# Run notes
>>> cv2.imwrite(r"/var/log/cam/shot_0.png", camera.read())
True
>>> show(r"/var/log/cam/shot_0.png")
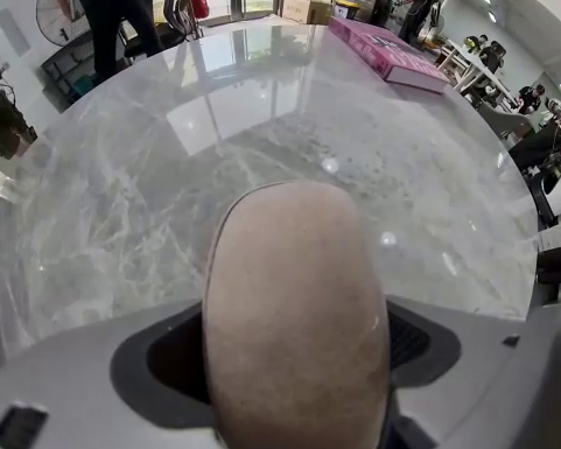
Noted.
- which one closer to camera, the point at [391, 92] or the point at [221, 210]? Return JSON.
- {"answer": "point at [221, 210]"}
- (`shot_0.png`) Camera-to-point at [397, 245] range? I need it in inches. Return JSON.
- {"answer_in": 4.8}
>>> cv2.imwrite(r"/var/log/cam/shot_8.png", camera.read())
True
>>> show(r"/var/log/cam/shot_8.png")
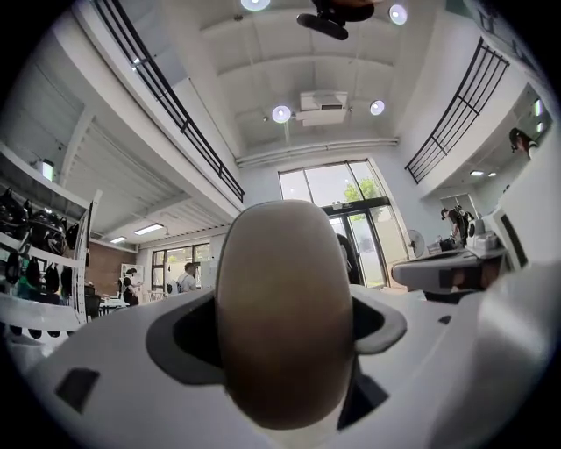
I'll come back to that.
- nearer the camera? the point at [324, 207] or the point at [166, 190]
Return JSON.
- {"answer": "point at [166, 190]"}
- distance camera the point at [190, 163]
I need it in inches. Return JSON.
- {"answer_in": 59.6}
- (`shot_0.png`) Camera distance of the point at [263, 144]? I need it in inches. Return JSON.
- {"answer_in": 5.6}
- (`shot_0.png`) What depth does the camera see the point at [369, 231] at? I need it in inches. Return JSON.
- {"answer_in": 4.9}
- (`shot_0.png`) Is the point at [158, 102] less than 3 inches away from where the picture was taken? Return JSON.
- {"answer": false}
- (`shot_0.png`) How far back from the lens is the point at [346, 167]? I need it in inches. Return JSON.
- {"answer_in": 5.5}
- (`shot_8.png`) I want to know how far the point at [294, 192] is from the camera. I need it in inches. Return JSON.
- {"answer_in": 163.3}
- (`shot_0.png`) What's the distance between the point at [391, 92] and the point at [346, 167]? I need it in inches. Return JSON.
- {"answer_in": 6.8}
